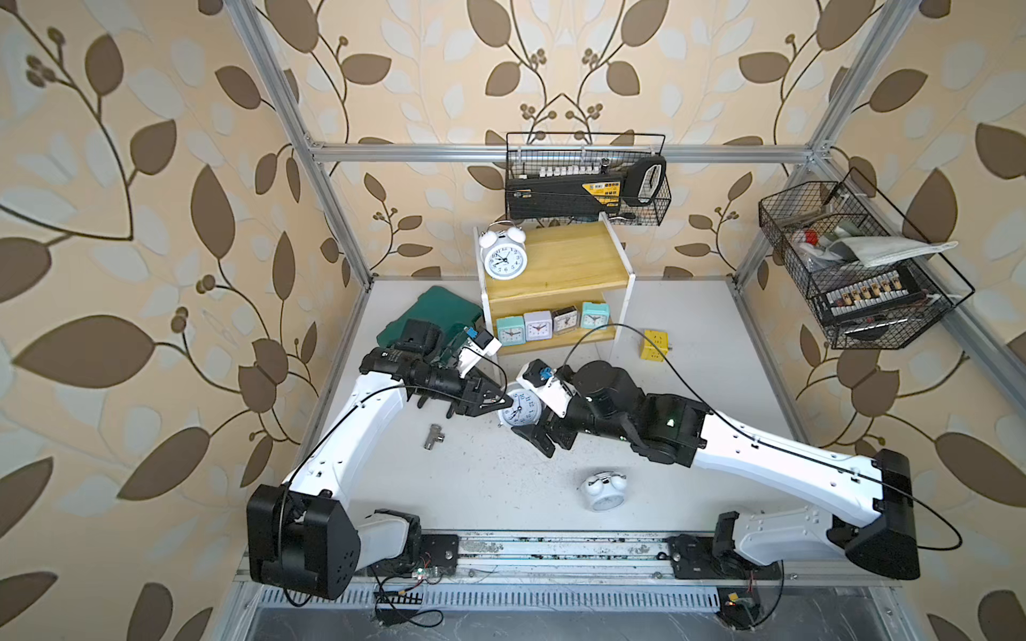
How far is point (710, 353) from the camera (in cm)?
105.4
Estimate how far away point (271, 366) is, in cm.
80.7
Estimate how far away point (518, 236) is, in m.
0.71
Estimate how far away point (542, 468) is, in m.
0.87
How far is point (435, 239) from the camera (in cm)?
114.7
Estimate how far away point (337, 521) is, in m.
0.40
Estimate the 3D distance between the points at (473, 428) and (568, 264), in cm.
44.4
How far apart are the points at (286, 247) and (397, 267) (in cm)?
36.8
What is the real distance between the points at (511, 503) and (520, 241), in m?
0.54
